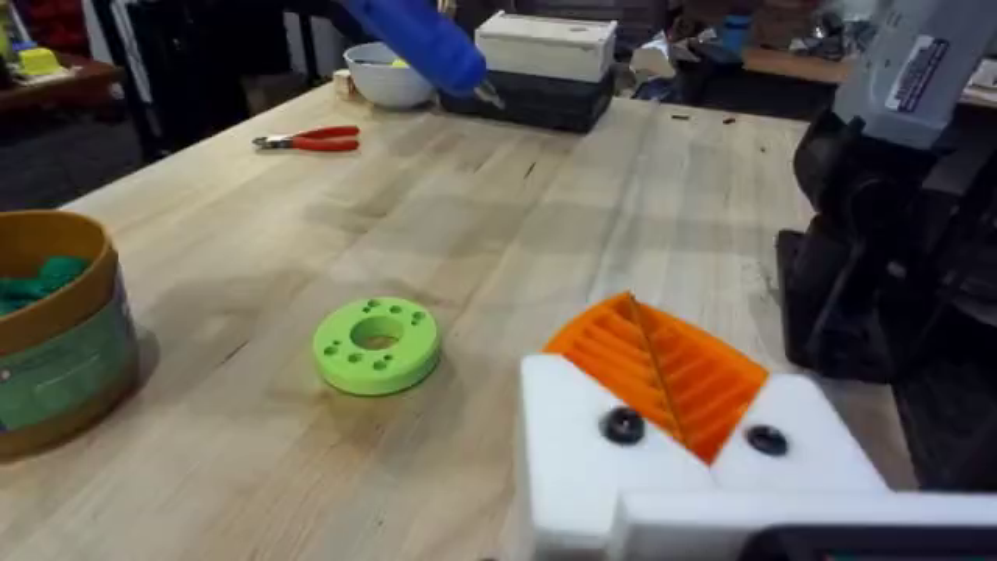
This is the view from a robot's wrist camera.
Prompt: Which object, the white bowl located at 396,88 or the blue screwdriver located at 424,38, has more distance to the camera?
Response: white bowl

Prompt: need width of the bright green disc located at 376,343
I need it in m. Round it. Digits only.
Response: 0.09

